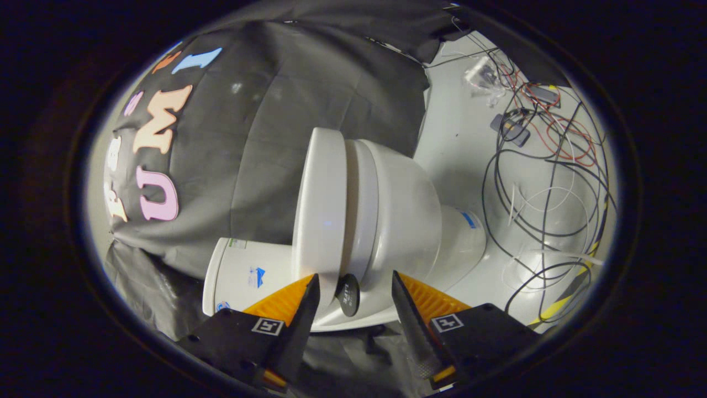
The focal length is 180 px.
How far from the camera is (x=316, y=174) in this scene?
0.474 ft

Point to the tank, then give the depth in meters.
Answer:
(243, 273), 0.408 meters

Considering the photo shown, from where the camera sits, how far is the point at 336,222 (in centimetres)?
13.8

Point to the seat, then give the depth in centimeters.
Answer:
[358, 204], 15.0 centimeters

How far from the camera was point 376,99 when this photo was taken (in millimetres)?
601

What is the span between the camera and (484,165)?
0.411 meters

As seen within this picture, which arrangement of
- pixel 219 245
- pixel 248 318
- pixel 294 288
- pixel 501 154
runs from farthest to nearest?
pixel 219 245, pixel 501 154, pixel 294 288, pixel 248 318

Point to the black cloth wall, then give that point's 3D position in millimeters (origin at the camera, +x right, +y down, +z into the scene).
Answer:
(265,138), at (-343, -288, 566)

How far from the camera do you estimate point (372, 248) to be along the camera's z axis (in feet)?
0.491

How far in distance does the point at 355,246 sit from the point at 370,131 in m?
0.628

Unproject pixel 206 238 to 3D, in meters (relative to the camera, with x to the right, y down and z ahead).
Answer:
(-0.699, 0.171, 0.603)

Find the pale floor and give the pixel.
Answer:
[458,143]

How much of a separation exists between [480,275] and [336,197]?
0.450 meters

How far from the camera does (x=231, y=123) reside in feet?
1.627

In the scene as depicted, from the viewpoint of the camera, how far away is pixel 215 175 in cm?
54.7

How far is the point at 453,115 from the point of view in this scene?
0.524 metres

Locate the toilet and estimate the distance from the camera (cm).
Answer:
(386, 221), 15.0 cm

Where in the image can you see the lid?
[320,210]

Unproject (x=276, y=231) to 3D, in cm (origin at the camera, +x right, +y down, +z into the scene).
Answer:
(-34.5, 12.5, 70.8)

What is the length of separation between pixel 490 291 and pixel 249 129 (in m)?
0.959

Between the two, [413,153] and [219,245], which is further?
[413,153]

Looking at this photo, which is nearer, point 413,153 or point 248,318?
point 248,318

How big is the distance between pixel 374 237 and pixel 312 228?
0.052m
